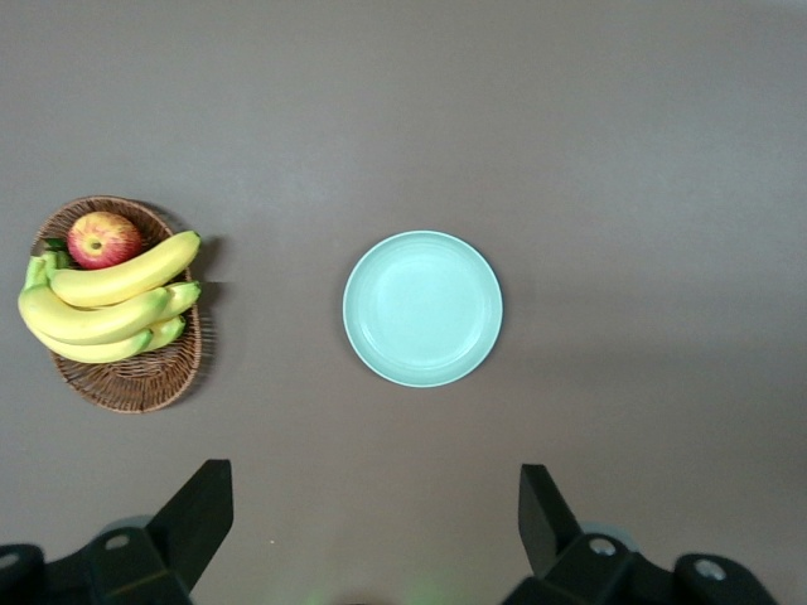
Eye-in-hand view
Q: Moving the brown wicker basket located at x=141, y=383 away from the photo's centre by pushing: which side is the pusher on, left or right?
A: right
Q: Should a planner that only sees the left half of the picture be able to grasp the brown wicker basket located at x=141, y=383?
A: yes
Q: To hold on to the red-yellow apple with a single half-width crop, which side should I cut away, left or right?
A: right
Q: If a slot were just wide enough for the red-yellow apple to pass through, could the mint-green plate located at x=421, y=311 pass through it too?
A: no
